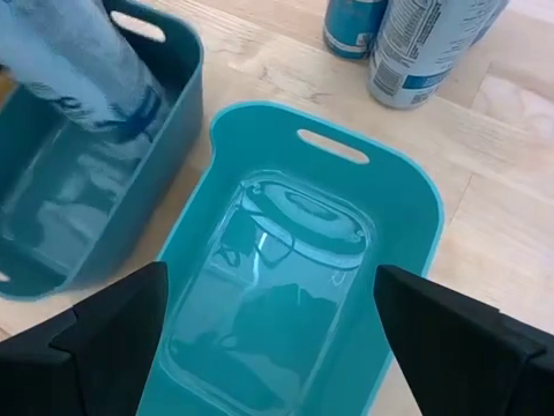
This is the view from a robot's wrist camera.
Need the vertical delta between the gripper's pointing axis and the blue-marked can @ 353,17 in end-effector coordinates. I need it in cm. 9.1 cm up
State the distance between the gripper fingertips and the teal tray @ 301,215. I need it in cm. approximately 17.9 cm
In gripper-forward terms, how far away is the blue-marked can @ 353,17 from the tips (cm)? approximately 20.2 cm
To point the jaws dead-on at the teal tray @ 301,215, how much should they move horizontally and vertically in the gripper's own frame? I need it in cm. 3.7 cm to the right, then 4.7 cm down
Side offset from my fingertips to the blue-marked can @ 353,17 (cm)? 7.2 cm to the right
